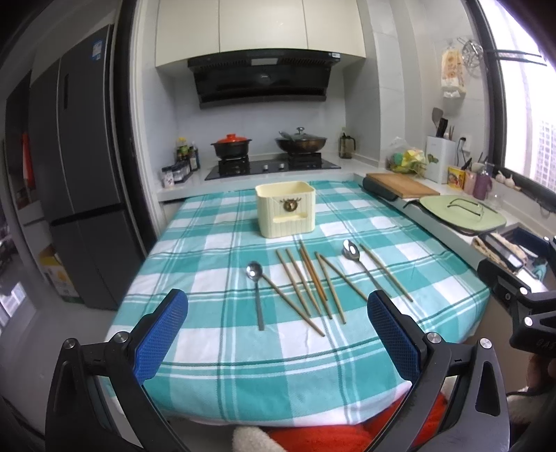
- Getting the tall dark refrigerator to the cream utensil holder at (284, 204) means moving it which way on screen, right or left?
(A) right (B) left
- (A) right
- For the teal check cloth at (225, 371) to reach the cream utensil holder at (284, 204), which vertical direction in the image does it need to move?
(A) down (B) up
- (B) up
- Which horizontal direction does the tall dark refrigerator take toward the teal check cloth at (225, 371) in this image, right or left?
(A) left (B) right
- (B) right
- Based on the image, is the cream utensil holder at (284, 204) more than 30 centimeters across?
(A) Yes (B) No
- (B) No
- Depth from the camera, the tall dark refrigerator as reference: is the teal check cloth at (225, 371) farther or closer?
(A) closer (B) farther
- (A) closer
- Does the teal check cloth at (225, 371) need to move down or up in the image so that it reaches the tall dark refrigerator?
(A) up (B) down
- (A) up
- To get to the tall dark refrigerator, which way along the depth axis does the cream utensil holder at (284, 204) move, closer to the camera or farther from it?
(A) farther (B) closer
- (A) farther
